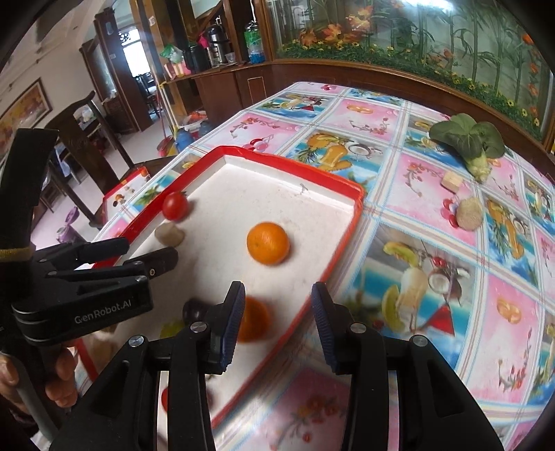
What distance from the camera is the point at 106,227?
0.764ft

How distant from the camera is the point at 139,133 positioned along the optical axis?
2655mm

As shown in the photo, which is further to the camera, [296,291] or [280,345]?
[296,291]

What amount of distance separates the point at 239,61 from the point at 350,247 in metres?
1.477

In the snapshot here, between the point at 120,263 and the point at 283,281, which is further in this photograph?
the point at 120,263

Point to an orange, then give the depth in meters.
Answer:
(255, 320), 0.129 meters

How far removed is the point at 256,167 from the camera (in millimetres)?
250

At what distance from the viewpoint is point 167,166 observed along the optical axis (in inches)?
11.47

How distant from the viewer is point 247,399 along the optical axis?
116mm

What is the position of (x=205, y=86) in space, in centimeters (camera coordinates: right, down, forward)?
(-49.9, -103.6, 120.9)

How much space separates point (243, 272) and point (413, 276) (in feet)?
0.486

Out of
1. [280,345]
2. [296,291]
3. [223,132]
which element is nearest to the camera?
[280,345]

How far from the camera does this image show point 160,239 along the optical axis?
191mm

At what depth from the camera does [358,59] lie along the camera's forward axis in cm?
78.0

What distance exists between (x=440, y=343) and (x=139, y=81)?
4.345 m

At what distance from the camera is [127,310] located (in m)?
0.082

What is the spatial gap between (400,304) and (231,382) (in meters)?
0.141

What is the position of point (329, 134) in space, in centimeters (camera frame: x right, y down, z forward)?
(8.3, -15.0, 29.9)
